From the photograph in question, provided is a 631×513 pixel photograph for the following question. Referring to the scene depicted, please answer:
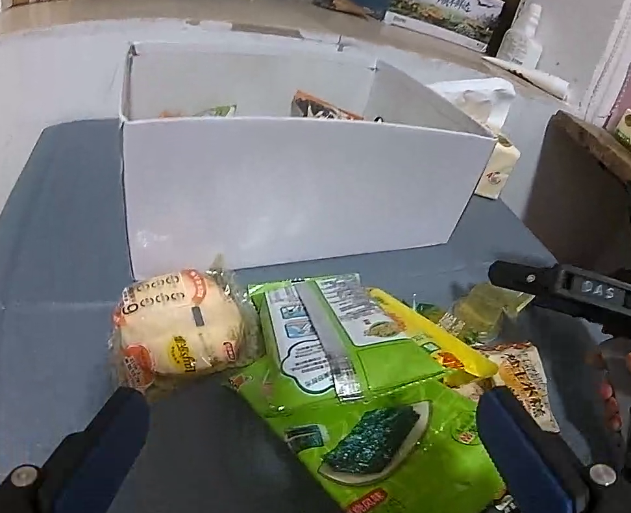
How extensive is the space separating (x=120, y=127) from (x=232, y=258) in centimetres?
12.6

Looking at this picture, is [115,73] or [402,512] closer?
[402,512]

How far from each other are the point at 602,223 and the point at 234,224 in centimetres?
118.1

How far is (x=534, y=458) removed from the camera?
0.072m

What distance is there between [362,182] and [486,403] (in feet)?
0.665

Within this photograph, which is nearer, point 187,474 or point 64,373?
point 187,474

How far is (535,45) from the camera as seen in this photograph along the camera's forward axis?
2.319 ft

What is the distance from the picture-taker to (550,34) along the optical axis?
26.76 inches

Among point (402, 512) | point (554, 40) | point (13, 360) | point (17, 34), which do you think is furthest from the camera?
point (554, 40)

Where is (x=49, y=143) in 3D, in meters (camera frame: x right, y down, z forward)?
(-0.305, -0.133, 0.373)

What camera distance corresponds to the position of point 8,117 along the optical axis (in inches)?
14.77

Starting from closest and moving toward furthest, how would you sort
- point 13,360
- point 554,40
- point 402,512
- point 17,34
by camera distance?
point 402,512, point 13,360, point 17,34, point 554,40

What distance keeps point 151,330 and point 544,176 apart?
836 mm

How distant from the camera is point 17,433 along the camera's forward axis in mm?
157

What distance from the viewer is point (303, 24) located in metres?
0.485

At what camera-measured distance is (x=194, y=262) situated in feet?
0.880

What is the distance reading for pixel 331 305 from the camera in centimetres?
21.9

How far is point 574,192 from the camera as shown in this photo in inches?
32.91

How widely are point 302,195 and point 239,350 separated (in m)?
0.110

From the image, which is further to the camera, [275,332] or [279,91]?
[279,91]

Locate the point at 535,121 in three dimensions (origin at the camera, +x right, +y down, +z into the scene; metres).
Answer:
(0.416, -0.261, 0.646)

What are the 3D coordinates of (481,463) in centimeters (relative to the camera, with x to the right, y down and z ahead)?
(6.3, 7.8, 12.8)

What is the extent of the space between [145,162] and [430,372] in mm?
181
